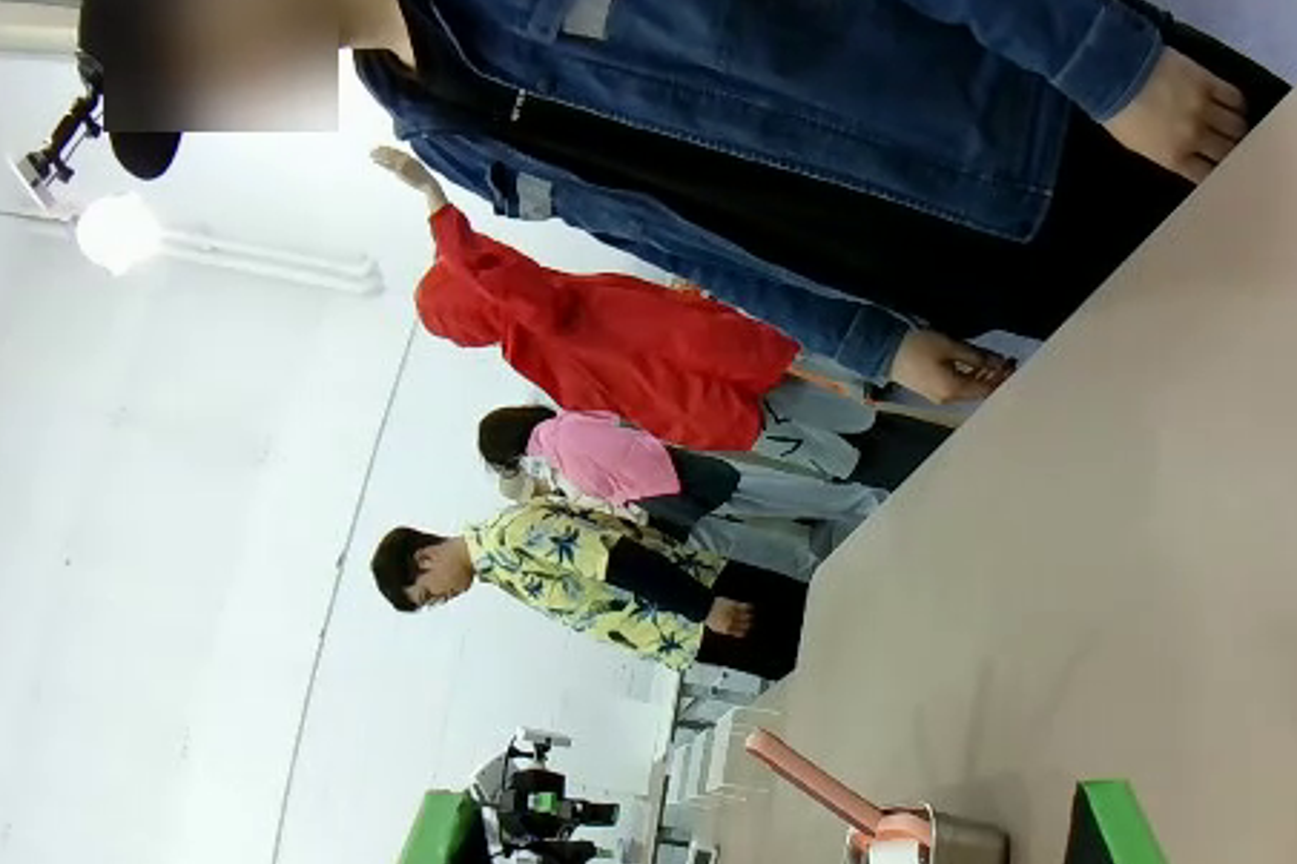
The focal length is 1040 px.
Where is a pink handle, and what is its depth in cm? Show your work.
Position in the image: (845, 805)
Endpoints: (749, 736), (876, 824)
Size in the image = √((876 - 749)² + (824 - 736)²) = 155 px
Actual size ≈ 10.7 cm
Distance from the camera = focal length × actual size / size in the image = 1040 × 10.7 / 155 = 71.8 cm
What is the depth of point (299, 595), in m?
4.279
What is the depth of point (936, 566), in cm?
89.4
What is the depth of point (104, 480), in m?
4.049
